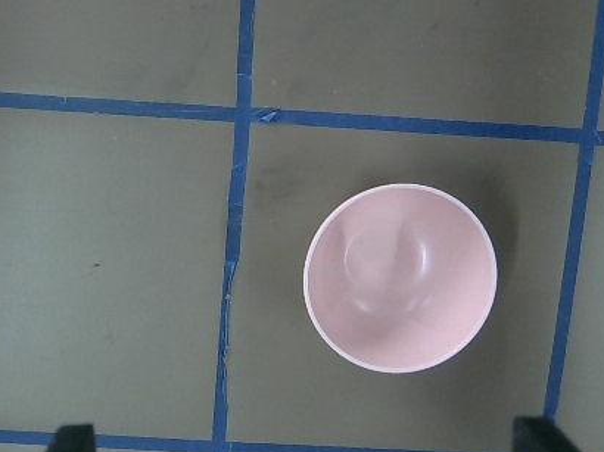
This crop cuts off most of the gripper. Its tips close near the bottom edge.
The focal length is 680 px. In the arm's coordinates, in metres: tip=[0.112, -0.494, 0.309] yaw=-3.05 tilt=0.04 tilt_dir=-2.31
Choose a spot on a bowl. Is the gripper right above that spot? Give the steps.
Bowl: at (401, 270)
Spot straight below the gripper: (256, 241)
Offset right in the image ≈ 0.099 m
Offset up in the image ≈ -0.022 m
Image right, in the arm's axes = (cos(yaw), sin(yaw)) = (cos(-3.05), sin(-3.05)) = (-0.996, -0.091)
Image up, in the arm's axes = (-sin(yaw), cos(yaw)) = (0.091, -0.996)
Move = offset right · image right + offset up · image up = 0.099 · (-0.996, -0.091) + (-0.022) · (0.091, -0.996) = (-0.101, 0.013) m
Target = tip + move = (0.112, -0.494) + (-0.101, 0.013) = (0.011, -0.481) m
Length of the move = √((-0.101)² + 0.013²) = 0.102 m
Lined up (within 0.02 m)? 0.102 ≥ 0.02, so no
